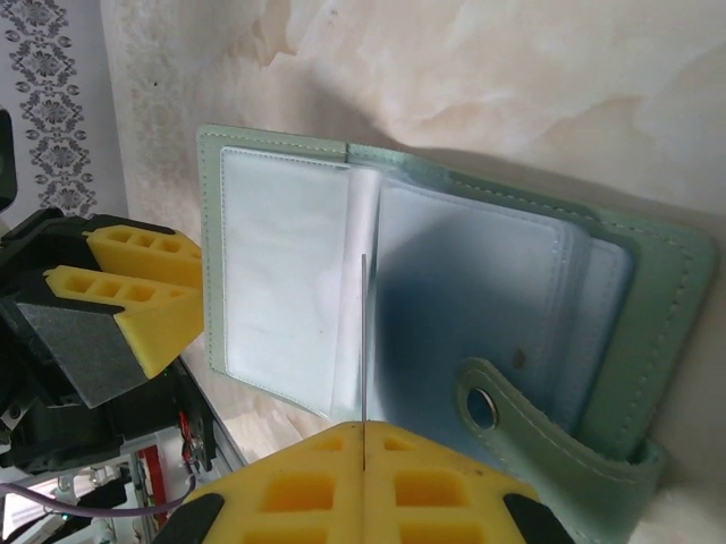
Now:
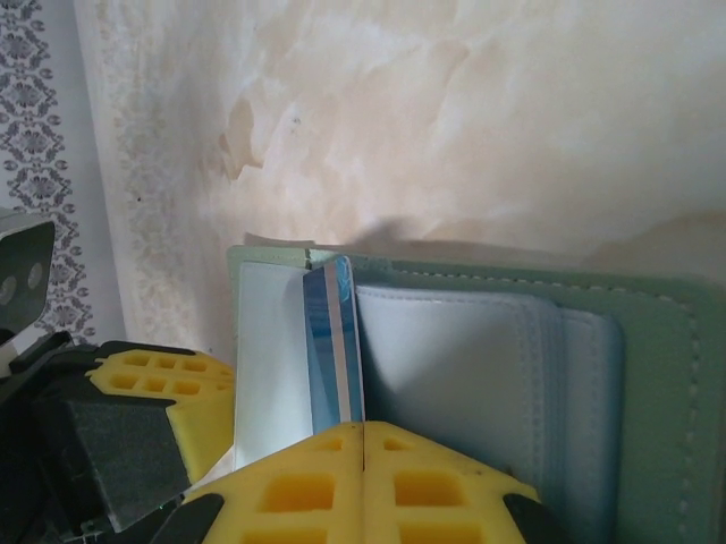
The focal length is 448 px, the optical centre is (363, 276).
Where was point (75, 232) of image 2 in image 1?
[79, 116]
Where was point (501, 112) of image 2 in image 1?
[506, 17]
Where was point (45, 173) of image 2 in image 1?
[49, 49]
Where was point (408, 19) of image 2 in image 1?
out of view
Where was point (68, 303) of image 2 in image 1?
[73, 186]
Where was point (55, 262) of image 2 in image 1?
[59, 144]
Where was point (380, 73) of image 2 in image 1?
out of view
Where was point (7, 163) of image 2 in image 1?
[8, 33]
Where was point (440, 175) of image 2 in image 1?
[453, 66]
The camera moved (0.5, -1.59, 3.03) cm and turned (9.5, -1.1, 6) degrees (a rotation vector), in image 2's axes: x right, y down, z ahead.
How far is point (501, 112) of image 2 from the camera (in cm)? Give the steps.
Match in image 1: (506, 17)
Lens distortion: small
Without the rotation = (506, 17) rotated by (-9.5, 1.1, -6) degrees = (482, 94)
Parallax in x = 482 - 501 = -19 px
Pixels from centre = 482 - 363 = 119 px
Depth = (focal length * move right - pixels from centre * move ahead) / parallax = (448 * 0.5 - 119 * 3.03) / (-19) = (224 - 360.57) / (-19) = -136.57 / (-19) = 7.2 cm
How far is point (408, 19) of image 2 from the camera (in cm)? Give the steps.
Match in image 1: out of view, so can't triangulate
Depth ≈ 8.8 cm
